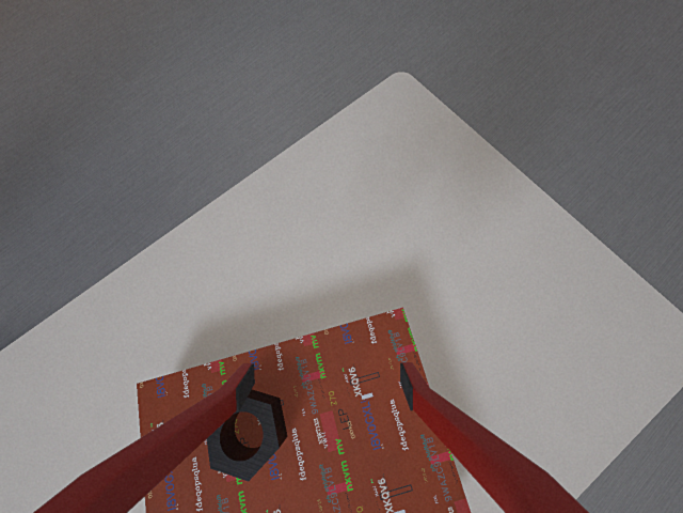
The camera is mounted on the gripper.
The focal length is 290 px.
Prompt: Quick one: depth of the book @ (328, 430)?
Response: About 179 mm.

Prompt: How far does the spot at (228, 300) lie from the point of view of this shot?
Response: About 237 mm.

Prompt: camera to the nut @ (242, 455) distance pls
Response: About 166 mm.

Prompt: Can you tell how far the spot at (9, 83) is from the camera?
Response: About 314 mm.

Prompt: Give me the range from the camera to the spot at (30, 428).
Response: About 219 mm.

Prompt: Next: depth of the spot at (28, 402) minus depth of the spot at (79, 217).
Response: About -41 mm.

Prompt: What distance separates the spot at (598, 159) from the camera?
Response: About 253 mm.

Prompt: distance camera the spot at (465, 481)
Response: About 196 mm.

